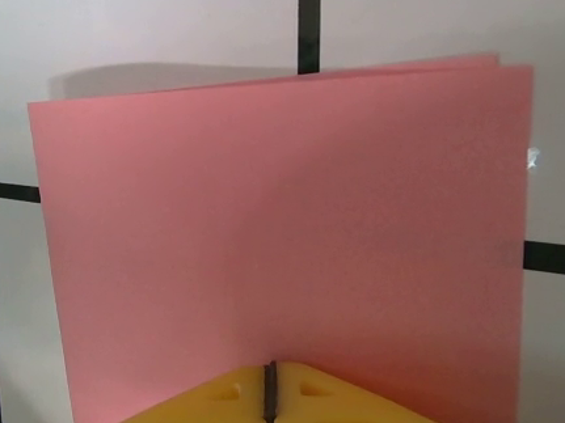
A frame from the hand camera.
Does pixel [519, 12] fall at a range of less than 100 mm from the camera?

yep

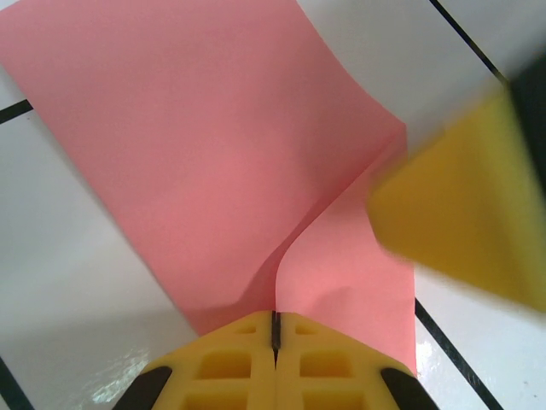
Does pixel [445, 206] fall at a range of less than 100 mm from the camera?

yep

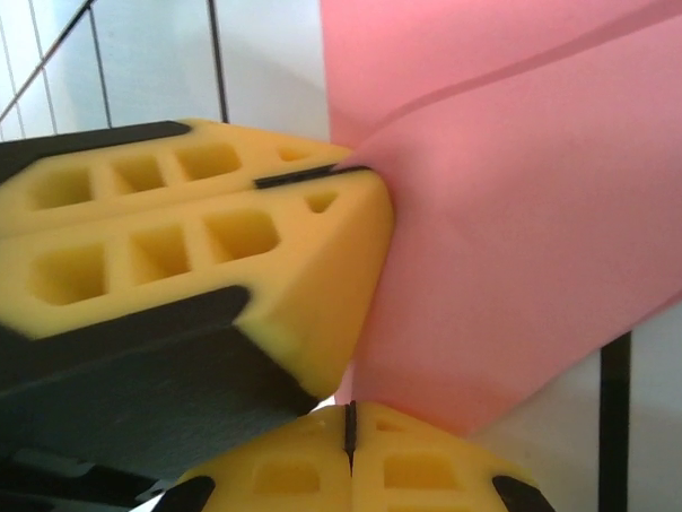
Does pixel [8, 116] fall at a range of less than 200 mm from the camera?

nope

